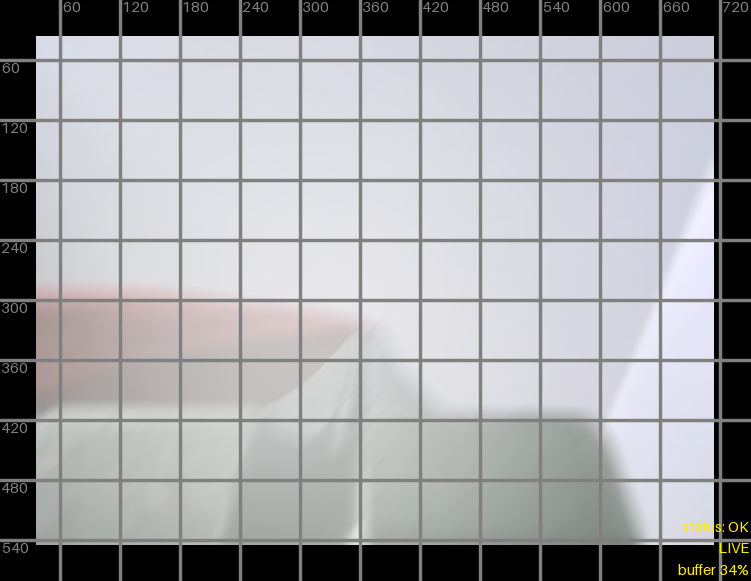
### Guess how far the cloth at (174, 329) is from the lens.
That's 16.8 cm.

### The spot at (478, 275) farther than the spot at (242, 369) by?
The gap is 45.8 cm.

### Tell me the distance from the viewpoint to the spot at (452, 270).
Roughly 63.5 cm.

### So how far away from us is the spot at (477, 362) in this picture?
Close to 70.0 cm.

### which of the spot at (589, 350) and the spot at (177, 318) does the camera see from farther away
Probably the spot at (589, 350).

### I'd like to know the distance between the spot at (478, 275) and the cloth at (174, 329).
Around 51.7 cm.

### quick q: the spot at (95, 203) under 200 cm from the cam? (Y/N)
Y.

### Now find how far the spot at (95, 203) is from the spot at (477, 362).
About 72.3 cm, straight-line.

